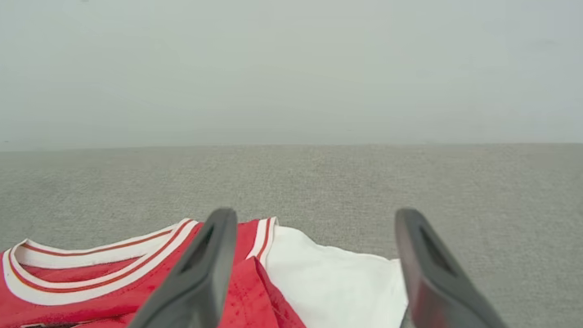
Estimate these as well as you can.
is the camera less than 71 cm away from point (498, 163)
Yep
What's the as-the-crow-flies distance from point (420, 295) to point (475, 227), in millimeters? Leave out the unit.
275
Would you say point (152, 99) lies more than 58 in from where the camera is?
Nope
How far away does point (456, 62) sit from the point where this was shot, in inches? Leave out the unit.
22.1
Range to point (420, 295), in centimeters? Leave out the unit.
8.2
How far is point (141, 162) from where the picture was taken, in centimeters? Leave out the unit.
48.7
